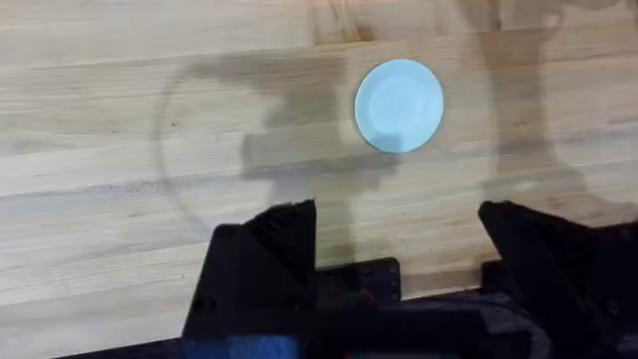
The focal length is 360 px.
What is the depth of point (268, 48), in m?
0.427
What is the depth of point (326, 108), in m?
0.452
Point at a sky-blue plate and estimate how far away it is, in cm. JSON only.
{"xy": [400, 105], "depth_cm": 45.8}
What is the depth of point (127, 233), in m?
0.457
